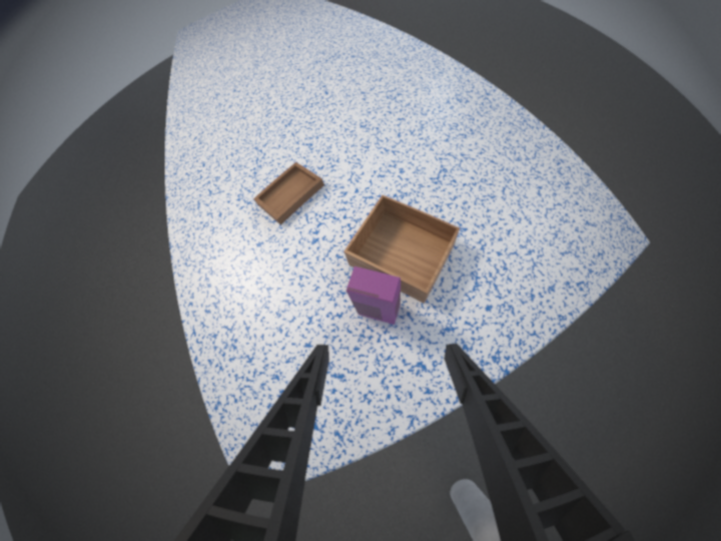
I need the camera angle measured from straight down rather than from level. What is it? Approximately 24 degrees
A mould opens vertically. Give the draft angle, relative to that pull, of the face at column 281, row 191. Approximately 89 degrees
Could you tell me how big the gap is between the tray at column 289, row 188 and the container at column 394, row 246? Approximately 84 mm
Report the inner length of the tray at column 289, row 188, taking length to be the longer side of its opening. Approximately 64 mm
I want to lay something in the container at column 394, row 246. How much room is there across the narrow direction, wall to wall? Approximately 69 mm
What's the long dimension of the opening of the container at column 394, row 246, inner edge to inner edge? Approximately 81 mm
